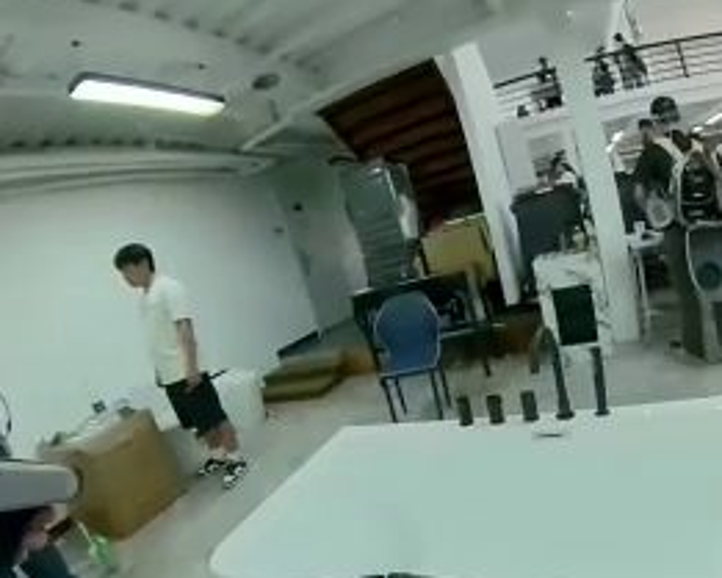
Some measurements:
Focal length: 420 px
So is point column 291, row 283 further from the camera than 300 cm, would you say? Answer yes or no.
yes

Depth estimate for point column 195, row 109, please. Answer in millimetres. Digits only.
2837

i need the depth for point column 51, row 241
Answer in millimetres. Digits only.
2981

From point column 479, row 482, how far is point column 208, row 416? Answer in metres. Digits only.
1.974

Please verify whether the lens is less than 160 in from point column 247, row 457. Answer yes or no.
yes

